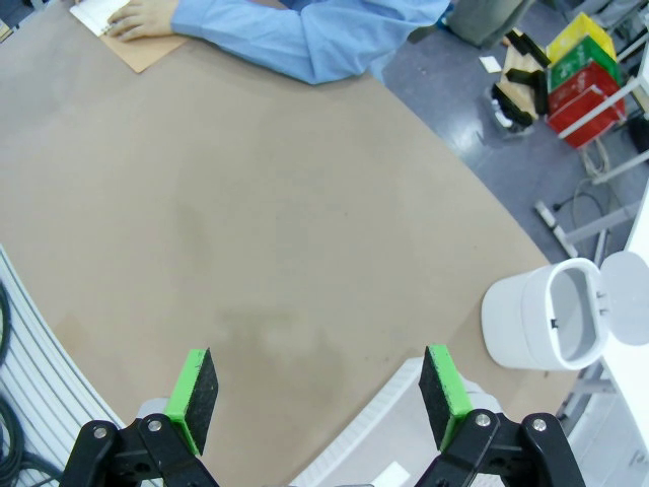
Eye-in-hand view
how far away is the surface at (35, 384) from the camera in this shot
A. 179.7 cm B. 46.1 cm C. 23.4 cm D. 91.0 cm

B

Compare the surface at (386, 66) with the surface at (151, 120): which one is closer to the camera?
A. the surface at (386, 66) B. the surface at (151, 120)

B

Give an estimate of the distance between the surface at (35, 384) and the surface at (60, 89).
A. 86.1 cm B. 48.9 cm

B

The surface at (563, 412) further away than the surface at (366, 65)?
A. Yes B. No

A

